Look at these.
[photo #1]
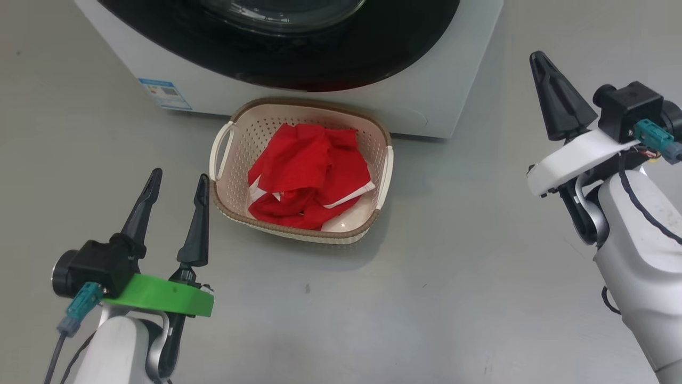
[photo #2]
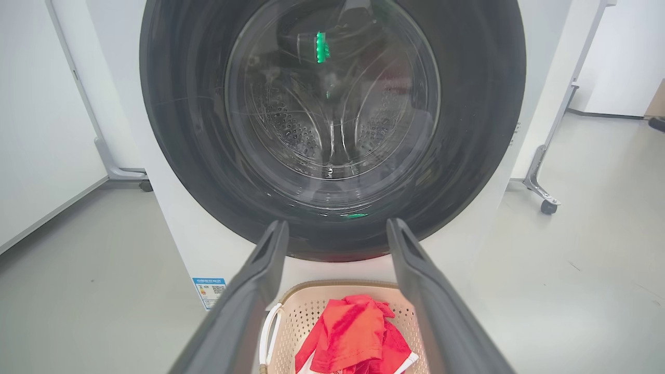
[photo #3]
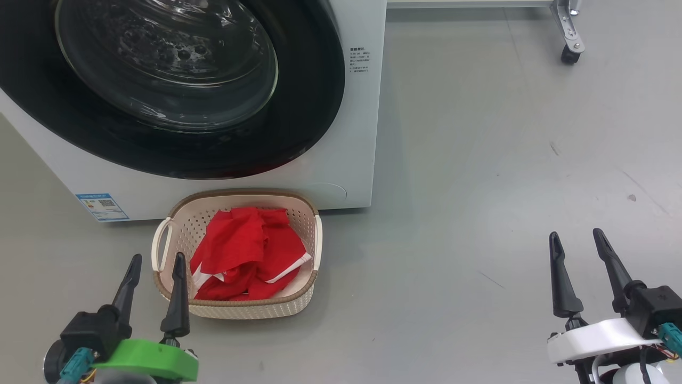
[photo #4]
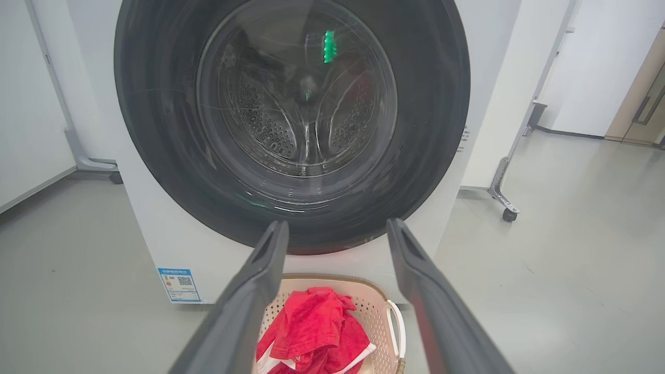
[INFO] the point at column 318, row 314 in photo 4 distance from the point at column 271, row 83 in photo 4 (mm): 379
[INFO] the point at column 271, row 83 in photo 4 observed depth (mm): 398
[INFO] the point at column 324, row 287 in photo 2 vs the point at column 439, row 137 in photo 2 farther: point at column 324, row 287 in photo 2
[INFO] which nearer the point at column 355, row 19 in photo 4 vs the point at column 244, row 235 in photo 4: point at column 355, row 19 in photo 4
